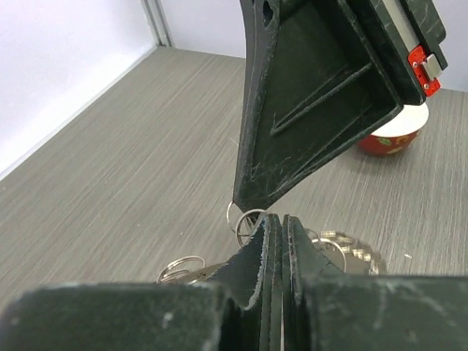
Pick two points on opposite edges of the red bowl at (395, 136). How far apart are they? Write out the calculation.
Physical size ≈ 9.8 cm
Edges: (371, 153), (428, 110)
Size in the image = √((428 - 371)² + (153 - 110)²) = 71 px
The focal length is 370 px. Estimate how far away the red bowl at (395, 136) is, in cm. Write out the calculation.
Depth = focal length × physical size / size in the image = 370 × 9.8 / 71 = 51.1 cm
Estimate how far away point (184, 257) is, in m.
0.44
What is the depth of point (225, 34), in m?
0.78
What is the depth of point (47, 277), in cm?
43.9
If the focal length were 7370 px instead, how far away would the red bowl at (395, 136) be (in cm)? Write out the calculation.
Depth = focal length × physical size / size in the image = 7370 × 9.8 / 71 = 1017.3 cm
